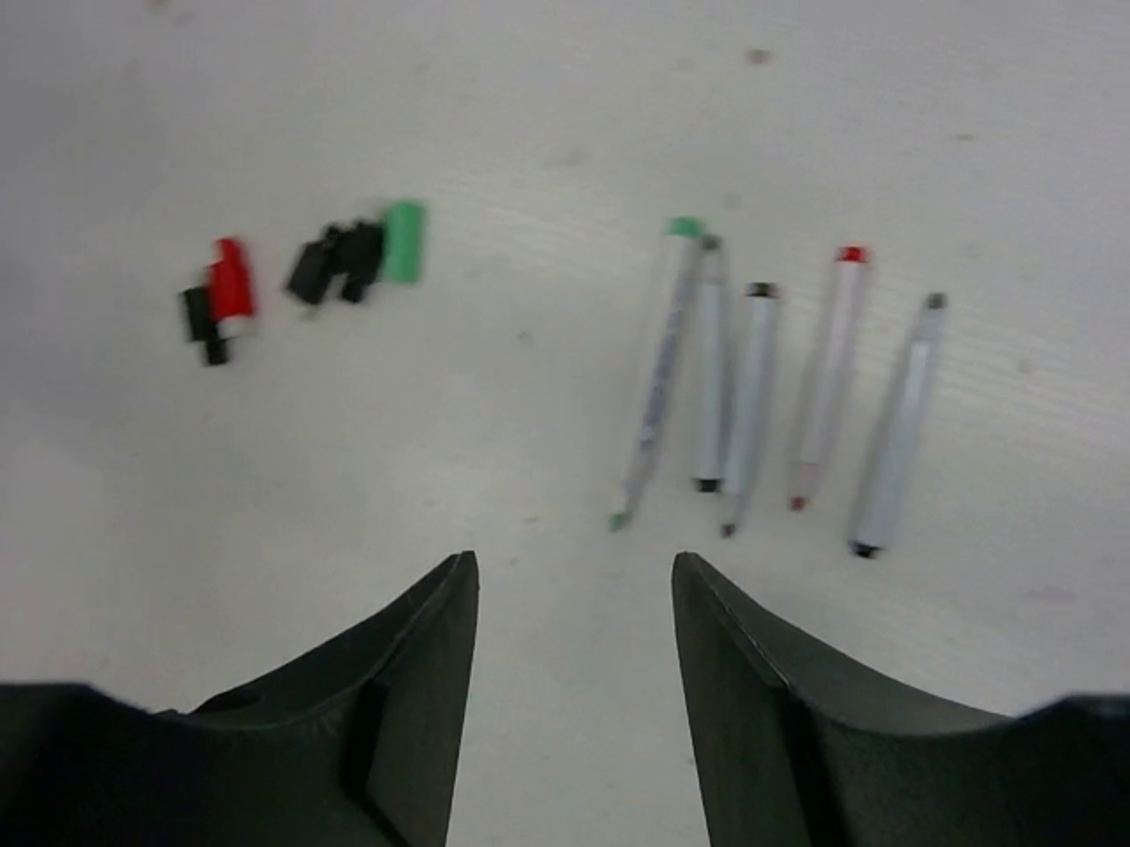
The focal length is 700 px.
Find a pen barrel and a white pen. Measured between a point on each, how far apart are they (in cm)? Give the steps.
Pen barrel: pixel (760, 357), depth: about 23.5 cm
White pen: pixel (908, 396), depth: about 22.5 cm
Difference across the image: about 4.8 cm
Depth difference = 23.5 - 22.5 = 1.0 cm
Distance = sqrt(difference across the image^2 + depth difference^2) = sqrt(4.8^2 + 1.0^2) = 4.9 cm
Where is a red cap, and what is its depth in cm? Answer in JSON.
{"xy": [853, 254], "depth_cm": 22.4}
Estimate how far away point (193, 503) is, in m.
0.317
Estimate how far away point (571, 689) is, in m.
0.270
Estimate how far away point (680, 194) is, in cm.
24.1
